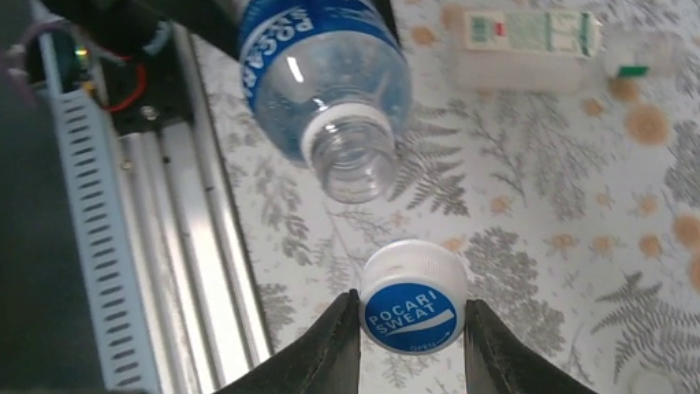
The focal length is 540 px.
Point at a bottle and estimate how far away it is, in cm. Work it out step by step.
Location: (323, 64)
Opposite edges: (246, 98), (383, 22)
Apparent size = sqrt((383 - 246)**2 + (98 - 22)**2) = 157 px
True size ~ 5.6 cm
Depth = focal length * true size / apparent size = 540 * 5.6 / 157 = 19.3 cm
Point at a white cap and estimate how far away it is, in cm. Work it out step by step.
Location: (413, 282)
Opposite edges: (360, 296), (466, 296)
Apparent size = 466 - 360 = 106 px
True size ~ 2.8 cm
Depth = focal length * true size / apparent size = 540 * 2.8 / 106 = 14.3 cm
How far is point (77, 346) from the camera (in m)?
0.432
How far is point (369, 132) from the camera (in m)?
0.178
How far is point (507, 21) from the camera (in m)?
0.453
